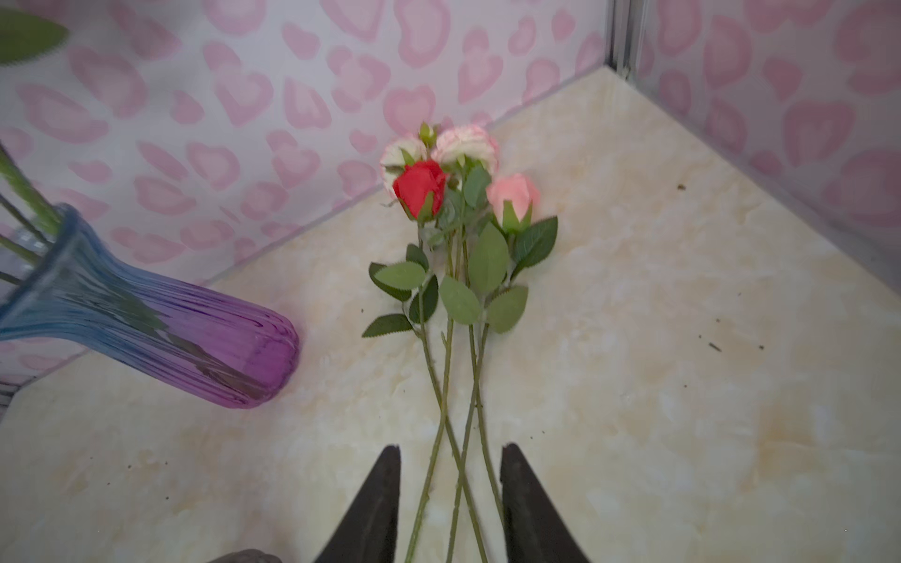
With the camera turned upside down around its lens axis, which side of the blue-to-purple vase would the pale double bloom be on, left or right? Left
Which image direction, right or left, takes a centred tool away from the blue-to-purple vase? Right
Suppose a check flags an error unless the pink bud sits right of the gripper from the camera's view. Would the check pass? Yes
